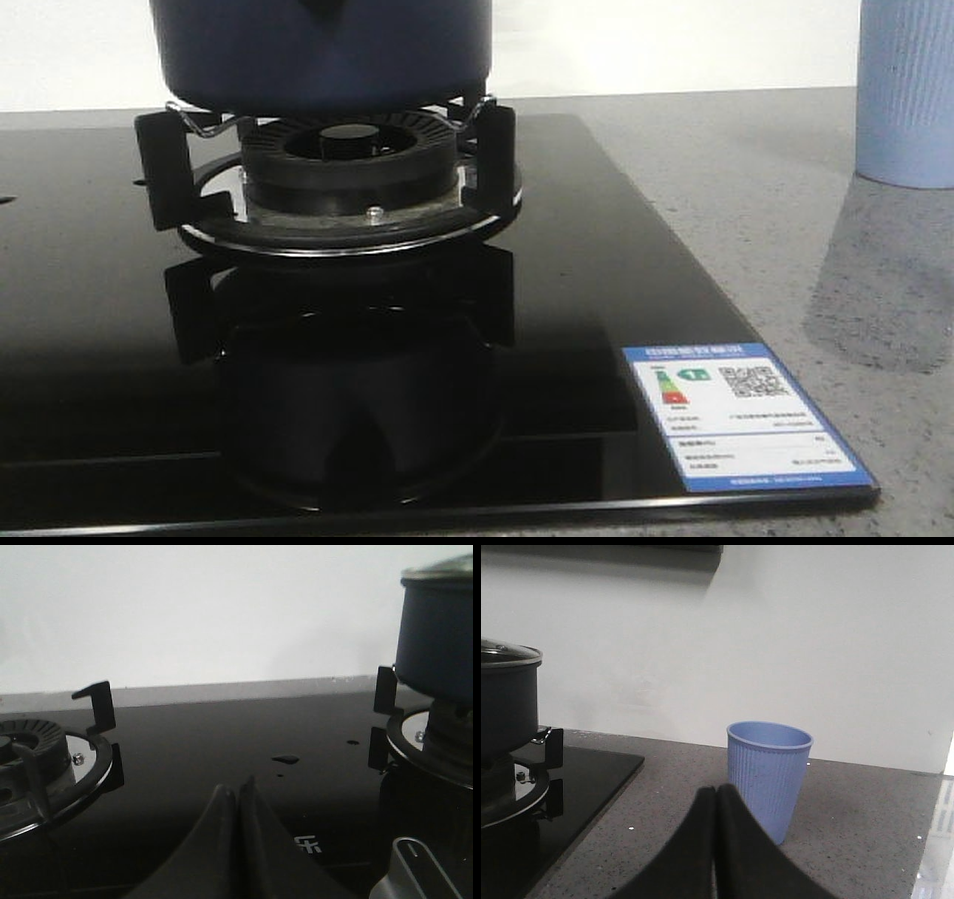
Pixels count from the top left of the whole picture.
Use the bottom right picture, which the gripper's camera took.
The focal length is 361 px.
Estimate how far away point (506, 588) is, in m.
0.599
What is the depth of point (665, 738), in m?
0.621
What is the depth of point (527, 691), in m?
0.352
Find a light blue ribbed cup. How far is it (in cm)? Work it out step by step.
Location: (769, 776)
Endpoints: (728, 771), (800, 789)
Apparent size = √((800 − 728)² + (789 − 771)²) = 74 px
True size ≈ 6.8 cm
Distance from the camera = focal length × true size / apparent size = 361 × 6.8 / 74 = 33.2 cm
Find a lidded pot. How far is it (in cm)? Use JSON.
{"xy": [507, 696], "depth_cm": 32.6}
